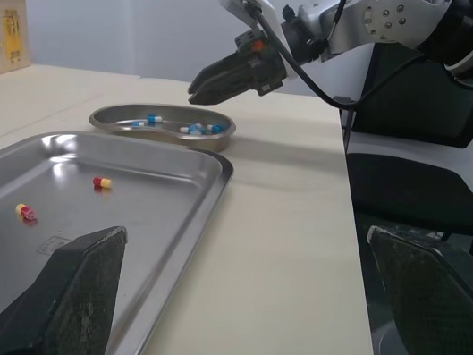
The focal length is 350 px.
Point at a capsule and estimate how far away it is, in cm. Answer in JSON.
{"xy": [22, 208], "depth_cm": 26.6}
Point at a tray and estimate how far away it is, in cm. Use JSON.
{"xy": [173, 116], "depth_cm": 47.5}
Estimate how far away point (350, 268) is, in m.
0.242
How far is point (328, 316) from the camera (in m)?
0.204
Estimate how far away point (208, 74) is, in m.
0.371
